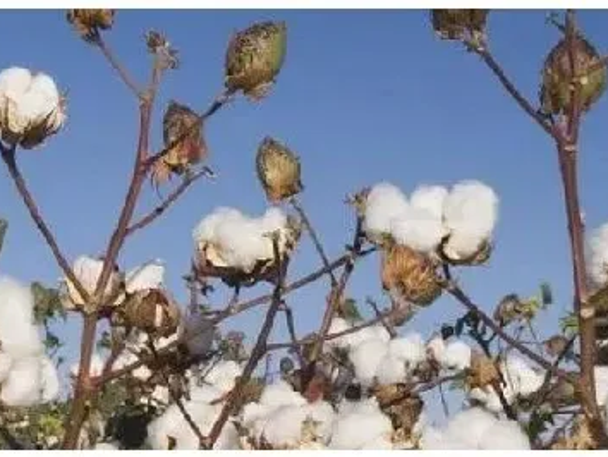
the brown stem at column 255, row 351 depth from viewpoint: 151.8 centimeters
